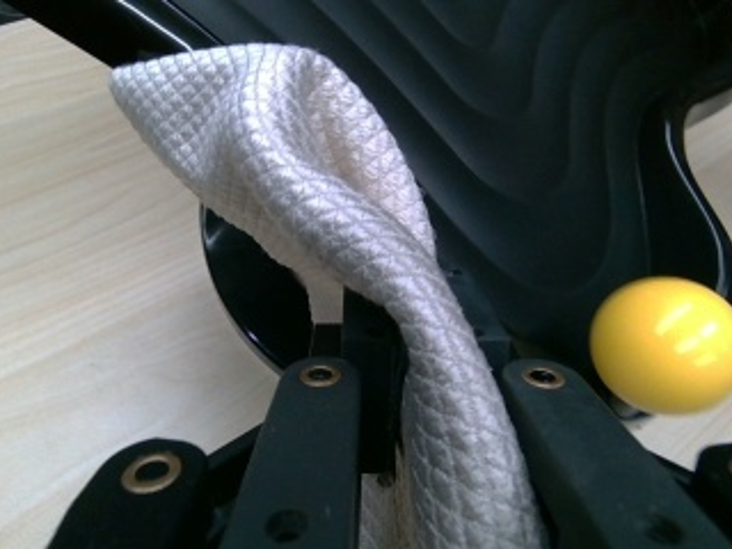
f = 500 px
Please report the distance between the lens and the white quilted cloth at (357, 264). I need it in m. 0.080 m
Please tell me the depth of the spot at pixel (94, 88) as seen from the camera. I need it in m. 0.358 m
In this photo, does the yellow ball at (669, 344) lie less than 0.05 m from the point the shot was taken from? no
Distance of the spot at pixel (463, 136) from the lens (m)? 0.160 m
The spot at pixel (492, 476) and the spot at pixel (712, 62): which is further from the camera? the spot at pixel (712, 62)
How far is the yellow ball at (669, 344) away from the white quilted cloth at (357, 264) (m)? 0.075 m
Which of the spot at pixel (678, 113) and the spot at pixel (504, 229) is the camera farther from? the spot at pixel (678, 113)
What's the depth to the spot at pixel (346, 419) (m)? 0.065 m
